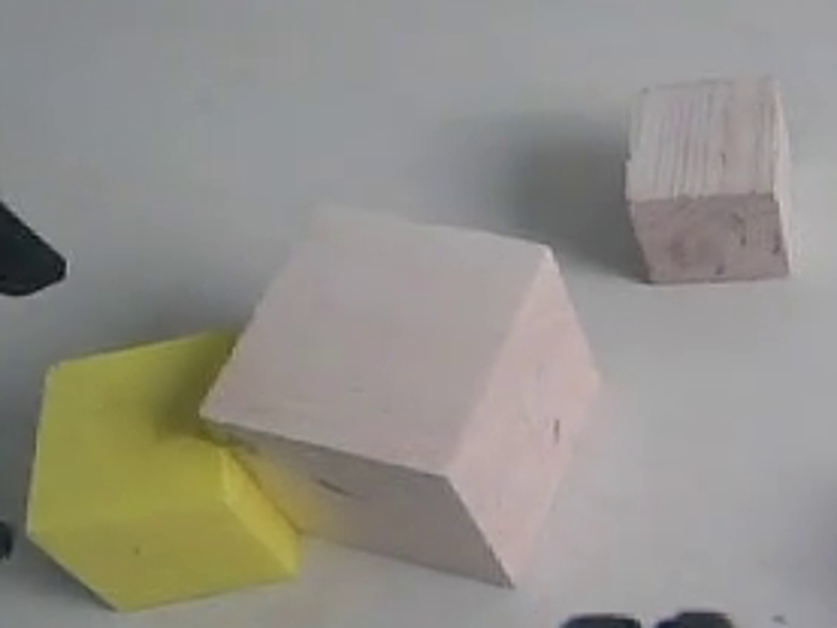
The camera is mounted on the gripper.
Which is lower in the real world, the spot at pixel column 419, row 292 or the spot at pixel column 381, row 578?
the spot at pixel column 381, row 578
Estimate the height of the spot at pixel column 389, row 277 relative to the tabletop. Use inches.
approx. 3.1 inches
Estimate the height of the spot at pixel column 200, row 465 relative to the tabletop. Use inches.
approx. 2.4 inches
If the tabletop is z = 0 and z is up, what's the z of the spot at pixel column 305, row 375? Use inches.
approx. 3.1 inches
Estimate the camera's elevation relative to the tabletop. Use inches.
approx. 16.4 inches
